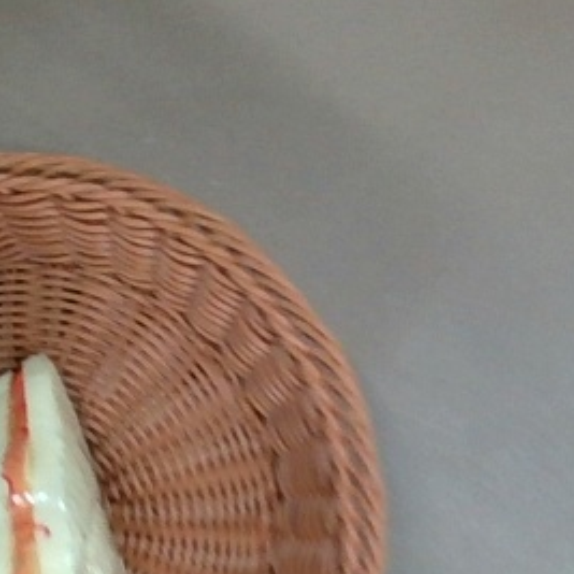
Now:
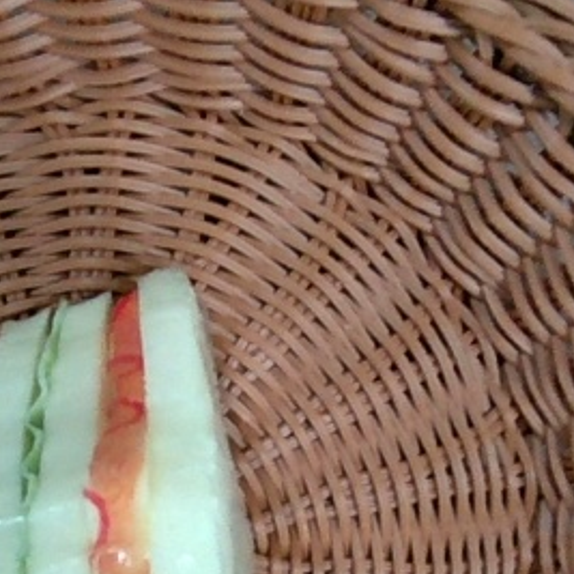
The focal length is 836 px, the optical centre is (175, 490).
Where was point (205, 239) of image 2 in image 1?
[65, 332]
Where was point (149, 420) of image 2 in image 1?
[29, 435]
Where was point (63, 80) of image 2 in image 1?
out of view
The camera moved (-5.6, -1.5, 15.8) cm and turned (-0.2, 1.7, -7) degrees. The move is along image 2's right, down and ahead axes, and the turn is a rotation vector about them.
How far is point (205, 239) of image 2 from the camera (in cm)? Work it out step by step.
In image 1: (65, 332)
Lens distortion: small
With the camera's turn undone = (65, 332) rotated by (0.2, -1.7, 7) degrees = (60, 315)
Disparity in x = 60 - 205 = -145 px
Pixels from centre = 60 - 175 = -115 px
Depth = (focal length * move right - pixels from centre * move ahead) / disparity = (836 * (-5.6) - (-115) * 15.8) / (-145) = (-4681.6 - (-1817)) / (-145) = -2864.6 / (-145) = 19.8 cm
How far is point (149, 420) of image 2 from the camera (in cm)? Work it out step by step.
In image 1: (29, 435)
Lens distortion: small
With the camera's turn undone = (29, 435) rotated by (0.2, -1.7, 7) degrees = (11, 413)
Disparity in x = 11 - 149 = -138 px
Pixels from centre = 11 - 175 = -164 px
Depth = (focal length * move right - pixels from centre * move ahead) / disparity = (836 * (-5.6) - (-164) * 15.8) / (-138) = (-4681.6 - (-2591.2)) / (-138) = -2090.4 / (-138) = 15.1 cm
